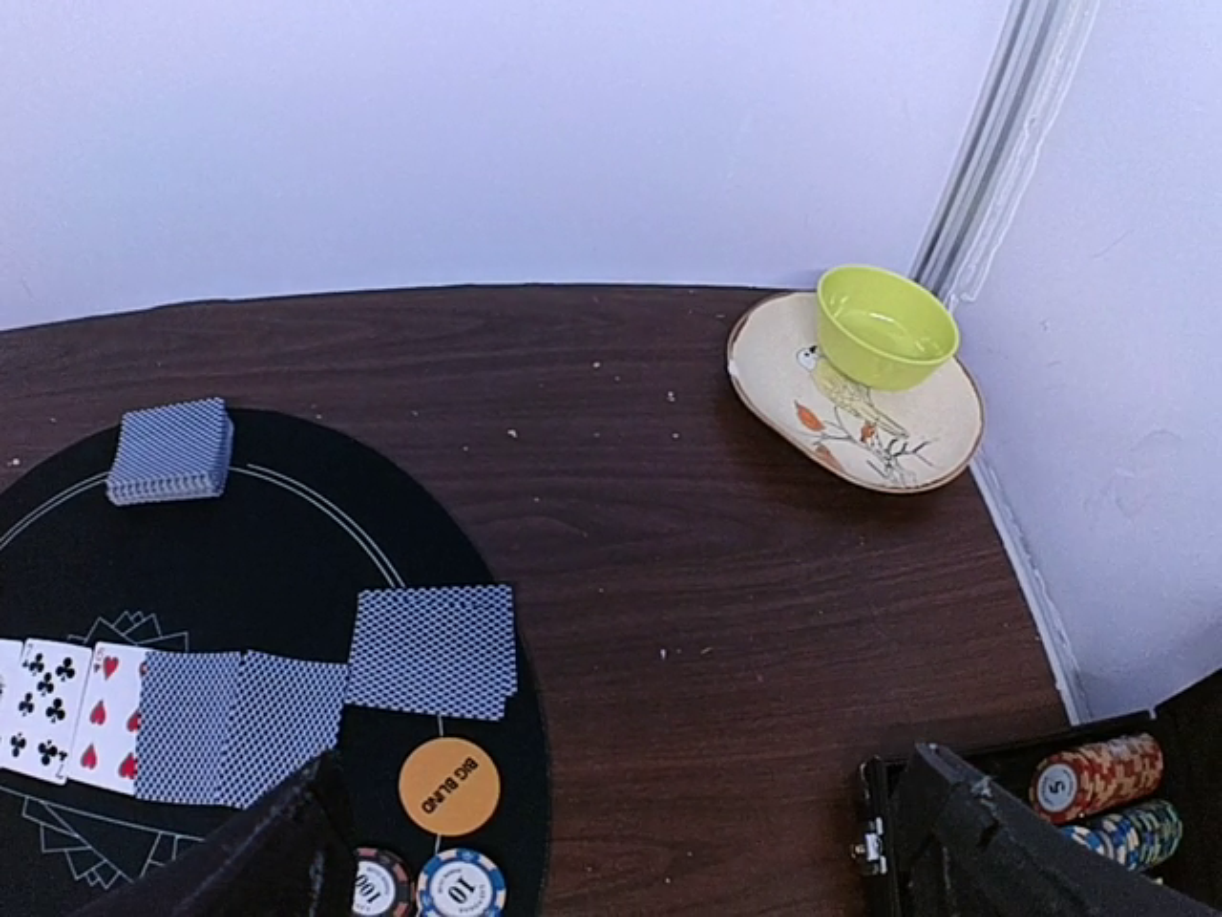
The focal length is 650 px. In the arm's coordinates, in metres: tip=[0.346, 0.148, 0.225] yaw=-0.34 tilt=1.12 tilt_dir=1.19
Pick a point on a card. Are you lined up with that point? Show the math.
Card: at (107, 725)
Where the gripper would land if lowered straight down: (598, 873)
Offset right in the picture ~ -0.273 m
Offset up in the picture ~ 0.036 m
Picture right, in the arm's axes = (cos(yaw), sin(yaw)) = (cos(-0.34), sin(-0.34)) = (0.943, -0.333)
Picture up, in the arm's axes = (-sin(yaw), cos(yaw)) = (0.333, 0.943)
Move = offset right * picture right + offset up * picture up = -0.273 * (0.943, -0.333) + 0.036 * (0.333, 0.943) = (-0.245, 0.125) m
New position = tip + move = (0.346, 0.148) + (-0.245, 0.125) = (0.101, 0.273) m
Length of the move = sqrt((-0.245)**2 + 0.125**2) = 0.275 m
Lined up (within 0.02 m)? 0.275 >= 0.02, so no
